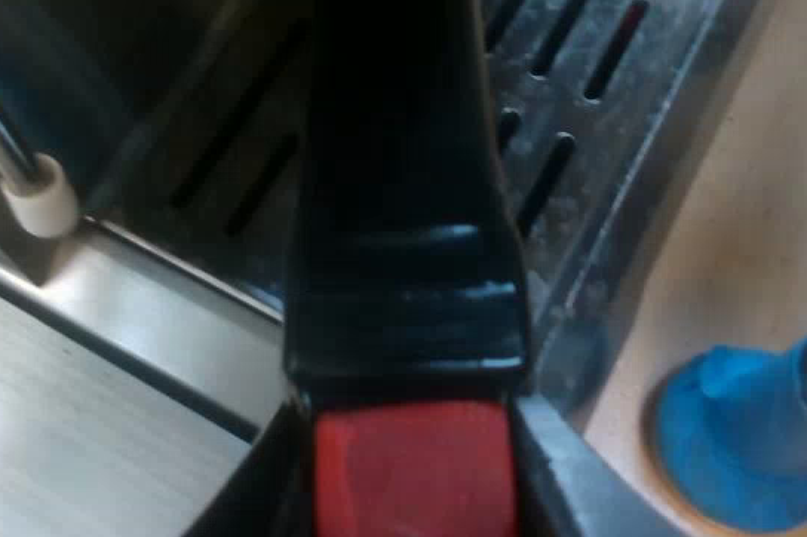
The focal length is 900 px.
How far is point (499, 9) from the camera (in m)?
0.253
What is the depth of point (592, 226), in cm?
22.7
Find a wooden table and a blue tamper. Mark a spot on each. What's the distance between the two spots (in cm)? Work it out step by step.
Wooden table: pixel (775, 217), depth ≈ 28.9 cm
Blue tamper: pixel (739, 447), depth ≈ 23.3 cm
Difference across the image ≈ 7.0 cm
Depth difference = 28.9 - 23.3 = 5.6 cm
Total distance = √(difference across the image² + depth difference²) = √(7.0² + 5.6²) = 9.0 cm
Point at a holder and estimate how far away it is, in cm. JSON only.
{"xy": [389, 54], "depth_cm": 11.0}
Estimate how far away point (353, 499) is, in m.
0.088
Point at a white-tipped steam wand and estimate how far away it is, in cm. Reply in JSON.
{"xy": [34, 181], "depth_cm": 19.0}
